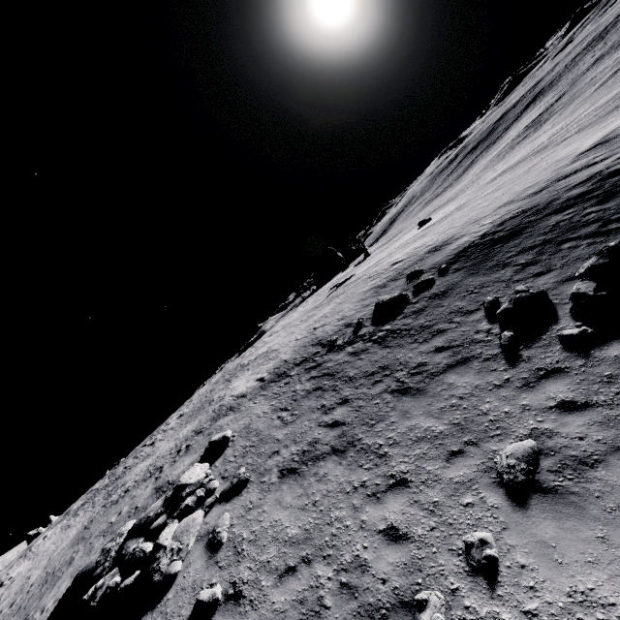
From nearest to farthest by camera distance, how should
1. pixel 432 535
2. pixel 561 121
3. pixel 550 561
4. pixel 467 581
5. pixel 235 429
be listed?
pixel 550 561 < pixel 467 581 < pixel 432 535 < pixel 235 429 < pixel 561 121

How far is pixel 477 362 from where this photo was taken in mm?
8547

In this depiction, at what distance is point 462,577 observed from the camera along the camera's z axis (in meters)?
4.68

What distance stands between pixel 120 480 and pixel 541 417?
2497 centimetres

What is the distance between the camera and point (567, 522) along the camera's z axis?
4.54 meters

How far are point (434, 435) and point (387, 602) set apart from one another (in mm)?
3354

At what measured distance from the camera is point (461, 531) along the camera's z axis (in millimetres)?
5230

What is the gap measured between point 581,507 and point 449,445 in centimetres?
244

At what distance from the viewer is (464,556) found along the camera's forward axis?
490 centimetres

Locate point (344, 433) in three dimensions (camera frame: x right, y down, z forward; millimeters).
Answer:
(1030, 3698, 9281)

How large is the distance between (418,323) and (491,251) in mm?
4995

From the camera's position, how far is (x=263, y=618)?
5836 mm

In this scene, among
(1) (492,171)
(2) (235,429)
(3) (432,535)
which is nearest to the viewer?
(3) (432,535)

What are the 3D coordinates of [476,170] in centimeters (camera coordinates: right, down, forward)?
(2991, -2520, 5581)

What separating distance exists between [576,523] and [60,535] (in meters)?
25.3

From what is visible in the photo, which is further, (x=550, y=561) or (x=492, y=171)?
(x=492, y=171)

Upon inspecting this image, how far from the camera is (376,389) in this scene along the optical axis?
10.2 meters

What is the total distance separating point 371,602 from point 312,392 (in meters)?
7.85

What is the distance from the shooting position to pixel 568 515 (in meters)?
4.59

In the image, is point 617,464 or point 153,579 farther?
point 153,579

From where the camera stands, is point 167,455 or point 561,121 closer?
point 167,455

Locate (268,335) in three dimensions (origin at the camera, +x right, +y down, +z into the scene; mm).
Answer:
(-5304, 3307, 39938)

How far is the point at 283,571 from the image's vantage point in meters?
6.47
